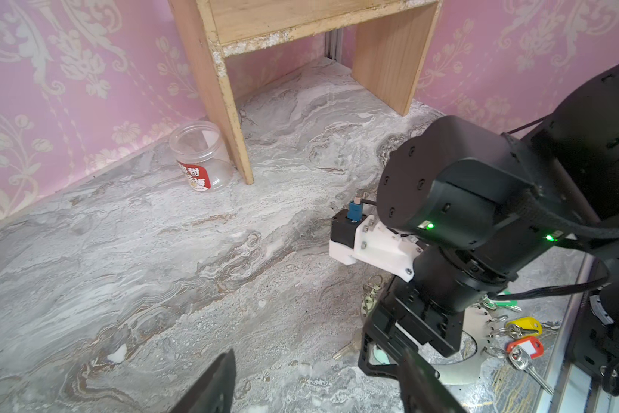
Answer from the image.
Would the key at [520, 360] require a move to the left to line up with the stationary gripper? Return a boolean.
true
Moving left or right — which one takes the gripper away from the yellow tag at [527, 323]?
left
